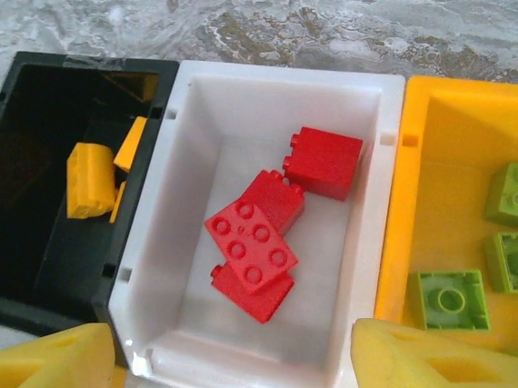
If a gripper can open just wide enough to grasp the white bin near (x=234, y=116), can it open wide enough to grasp the lime green brick near (x=446, y=299)?
Answer: yes
Suppose a drawer is sized exactly for the white bin near (x=234, y=116). Could the lime green brick near (x=446, y=299) go in it?
Answer: yes
In the camera view, does sliding the lime green brick near (x=446, y=299) away from the yellow lego near (x=91, y=167) mean moving it left or right?
Answer: right
If things can only be pushed rightward in the camera's view, which of the lime green brick near (x=446, y=299) or the yellow lego near (x=91, y=167) should be pushed to widen the gap between them?
Answer: the lime green brick
